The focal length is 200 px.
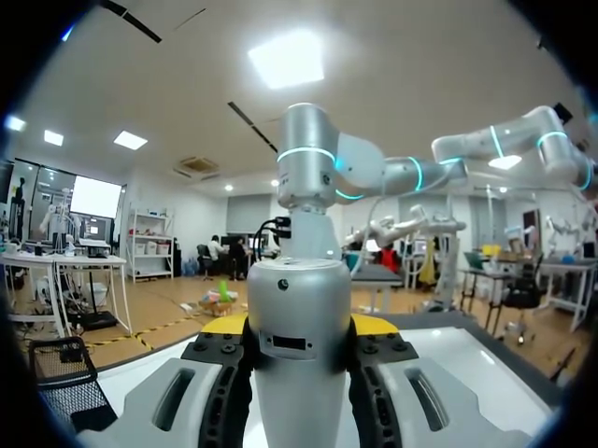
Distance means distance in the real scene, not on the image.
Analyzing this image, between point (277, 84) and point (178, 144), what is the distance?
2260 mm

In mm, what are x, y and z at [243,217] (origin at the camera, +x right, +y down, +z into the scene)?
(-1738, -369, 5537)

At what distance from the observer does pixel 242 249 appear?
5.190 m

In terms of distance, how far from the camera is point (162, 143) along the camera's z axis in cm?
261.3

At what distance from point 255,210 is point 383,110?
4327 mm

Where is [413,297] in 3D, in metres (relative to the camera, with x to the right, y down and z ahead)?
(2.137, 1.298, 3.278)

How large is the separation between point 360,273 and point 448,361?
1.461m

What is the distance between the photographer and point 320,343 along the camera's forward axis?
0.238 ft

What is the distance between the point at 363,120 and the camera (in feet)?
7.639

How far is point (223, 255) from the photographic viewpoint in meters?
5.231

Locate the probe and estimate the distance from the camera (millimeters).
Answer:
(299, 365), 70 millimeters

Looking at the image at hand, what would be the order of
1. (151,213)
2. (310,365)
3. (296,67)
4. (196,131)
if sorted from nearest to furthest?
(310,365)
(296,67)
(196,131)
(151,213)

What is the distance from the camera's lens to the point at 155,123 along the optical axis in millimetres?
2026

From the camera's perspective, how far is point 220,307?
2195 mm

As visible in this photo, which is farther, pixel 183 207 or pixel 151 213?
pixel 183 207

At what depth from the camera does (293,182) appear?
292mm

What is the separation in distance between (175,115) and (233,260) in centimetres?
397.8
